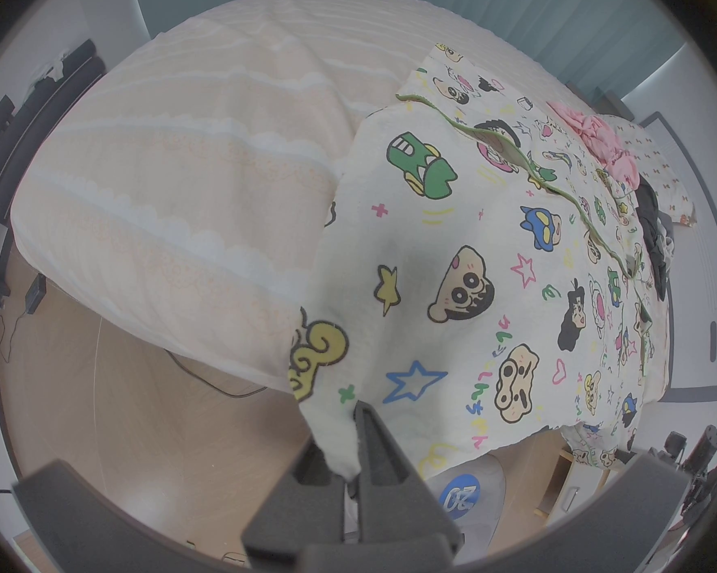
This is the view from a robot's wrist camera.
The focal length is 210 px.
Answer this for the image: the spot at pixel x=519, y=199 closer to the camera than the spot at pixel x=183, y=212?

No.

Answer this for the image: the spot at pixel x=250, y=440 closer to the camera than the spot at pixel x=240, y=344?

No.

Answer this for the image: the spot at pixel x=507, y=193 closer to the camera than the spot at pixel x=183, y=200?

No.

